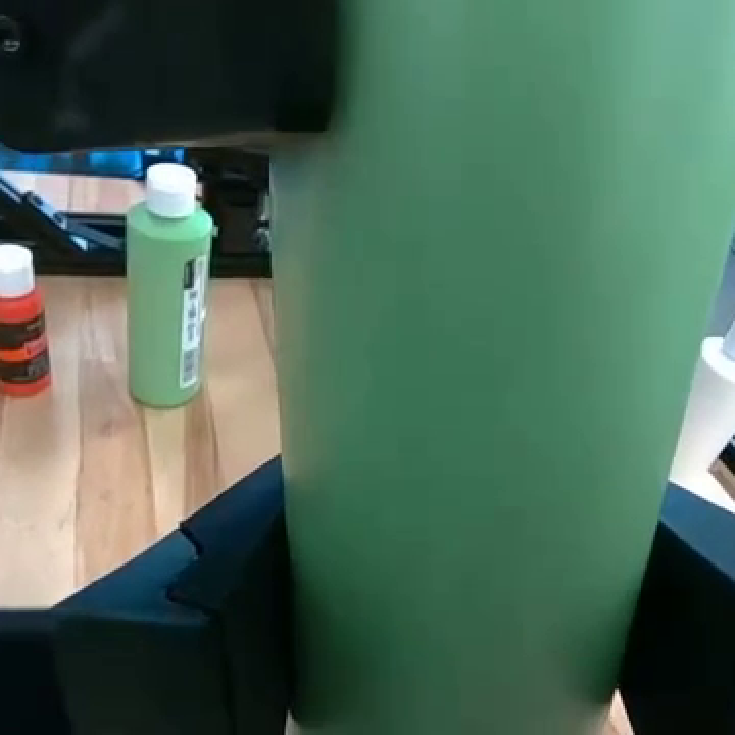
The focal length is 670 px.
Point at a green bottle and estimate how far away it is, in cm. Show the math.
Position in the image: (172, 225)
Edge pixels: (127, 285), (205, 285)
Size in the image = 205 - 127 = 78 px
Real size ≈ 4.7 cm
Depth = focal length · real size / size in the image = 670 · 4.7 / 78 = 40.4 cm
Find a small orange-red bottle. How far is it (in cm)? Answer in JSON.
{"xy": [13, 295], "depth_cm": 39.4}
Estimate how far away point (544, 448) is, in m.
0.06
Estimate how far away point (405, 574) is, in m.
0.07
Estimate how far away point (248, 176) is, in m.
0.56
